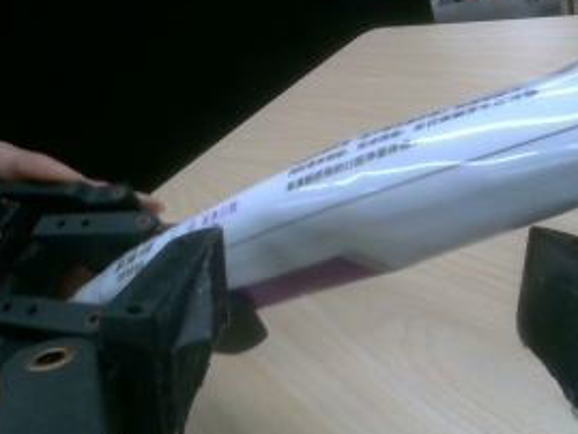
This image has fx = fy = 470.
Query: closer one? the spot at 323,123 / the spot at 383,222
Format: JSON
Result: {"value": "spot at 383,222"}
Query: At what distance from the camera does the spot at 432,239 appear in centimeters? Format: JSON
Result: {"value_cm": 9.8}
Query: Which is closer to where the photo was taken from, the spot at 162,402 or the spot at 426,7? Format: JSON
Result: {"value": "spot at 162,402"}
Query: What depth does the camera see the spot at 125,407 at in centimeters? Format: JSON
Result: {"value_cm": 6.9}
Query: Need depth of the spot at 471,295 from the camera. Give it in centimeters. Format: JSON
Result: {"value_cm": 23.2}
